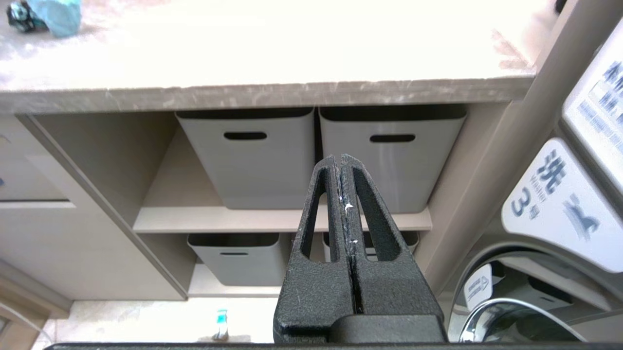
**Question:** Roughly how far is the washing machine @ (559, 234) from the spot at pixel (220, 162) in the actual scene in cm? Write "skip" for anything that's not in the picture.
**Answer:** 55.5

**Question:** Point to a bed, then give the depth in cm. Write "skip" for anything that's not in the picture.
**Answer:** skip

